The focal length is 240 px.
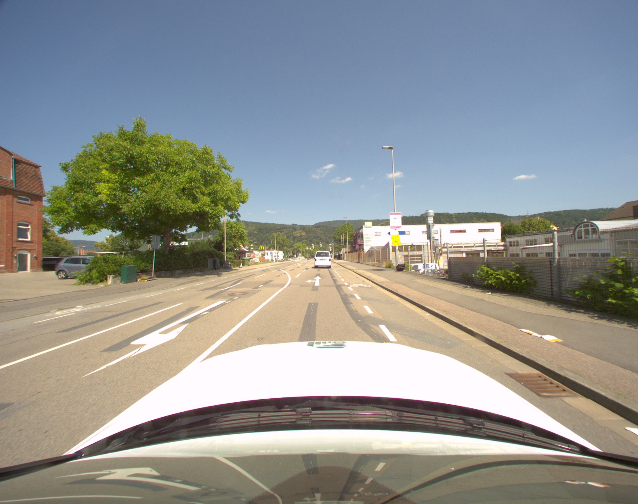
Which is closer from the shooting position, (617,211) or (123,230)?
(123,230)

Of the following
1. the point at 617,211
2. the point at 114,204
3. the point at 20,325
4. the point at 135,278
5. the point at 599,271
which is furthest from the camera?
the point at 617,211

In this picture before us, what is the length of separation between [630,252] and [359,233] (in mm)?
60098

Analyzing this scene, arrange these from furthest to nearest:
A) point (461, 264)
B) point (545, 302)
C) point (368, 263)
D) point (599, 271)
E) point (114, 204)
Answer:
point (368, 263) → point (114, 204) → point (461, 264) → point (545, 302) → point (599, 271)

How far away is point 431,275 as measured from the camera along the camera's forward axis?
41.7ft

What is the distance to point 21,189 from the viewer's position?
2604 centimetres

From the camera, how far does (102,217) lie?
1710 centimetres

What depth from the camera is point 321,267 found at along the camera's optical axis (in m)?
26.2

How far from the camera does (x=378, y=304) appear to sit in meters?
7.44

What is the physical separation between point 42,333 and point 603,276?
12.6 meters

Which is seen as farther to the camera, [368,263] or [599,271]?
[368,263]

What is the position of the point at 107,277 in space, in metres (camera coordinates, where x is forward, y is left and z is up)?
(13.83, 12.49, -1.57)

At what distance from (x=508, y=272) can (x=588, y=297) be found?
2.13 meters

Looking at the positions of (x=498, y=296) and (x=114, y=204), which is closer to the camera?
(x=498, y=296)

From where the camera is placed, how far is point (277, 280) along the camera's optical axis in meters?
15.4

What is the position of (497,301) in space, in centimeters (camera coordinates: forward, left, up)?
(652, -475, -136)

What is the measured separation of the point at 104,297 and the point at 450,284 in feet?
51.3

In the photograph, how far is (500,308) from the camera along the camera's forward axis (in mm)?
5815

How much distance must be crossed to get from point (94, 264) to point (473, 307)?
747 inches

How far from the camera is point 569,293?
5466 mm

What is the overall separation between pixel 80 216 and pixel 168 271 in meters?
6.87

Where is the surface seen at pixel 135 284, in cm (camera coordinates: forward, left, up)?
(1523, 1200, -214)

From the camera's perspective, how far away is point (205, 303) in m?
8.35
